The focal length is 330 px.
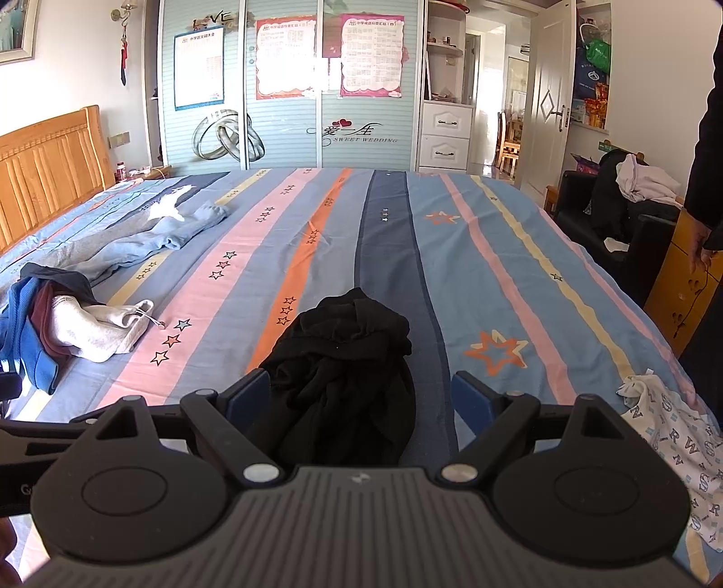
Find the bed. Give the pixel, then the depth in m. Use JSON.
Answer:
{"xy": [452, 253], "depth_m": 0.810}

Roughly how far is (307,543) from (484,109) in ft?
16.606

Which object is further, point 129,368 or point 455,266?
point 455,266

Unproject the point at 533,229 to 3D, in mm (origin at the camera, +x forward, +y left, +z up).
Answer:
(958, -543, 200)

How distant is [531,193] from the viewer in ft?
8.909

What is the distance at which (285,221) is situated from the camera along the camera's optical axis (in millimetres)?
967

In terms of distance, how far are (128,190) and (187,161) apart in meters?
1.032

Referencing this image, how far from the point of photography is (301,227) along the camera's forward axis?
935mm

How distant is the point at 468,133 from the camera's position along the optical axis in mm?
2210

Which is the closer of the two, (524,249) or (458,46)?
(524,249)

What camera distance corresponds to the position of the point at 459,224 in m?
0.981

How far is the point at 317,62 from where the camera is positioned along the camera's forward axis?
6.366 feet

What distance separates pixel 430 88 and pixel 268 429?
245.5 centimetres

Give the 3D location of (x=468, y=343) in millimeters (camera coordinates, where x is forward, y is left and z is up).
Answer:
(539, -177, -84)

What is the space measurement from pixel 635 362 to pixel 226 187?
4.947 feet

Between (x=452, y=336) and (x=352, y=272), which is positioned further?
(x=352, y=272)

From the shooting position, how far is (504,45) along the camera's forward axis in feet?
11.268

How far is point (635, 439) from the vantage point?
0.168 feet
